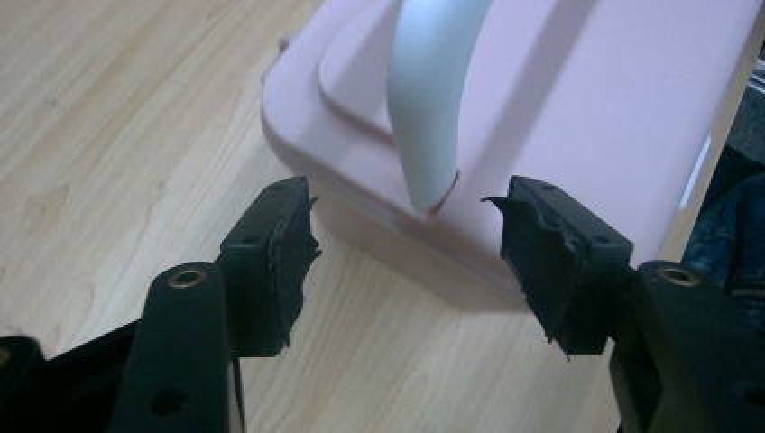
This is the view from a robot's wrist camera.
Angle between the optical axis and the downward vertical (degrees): 16
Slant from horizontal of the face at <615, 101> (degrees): 3
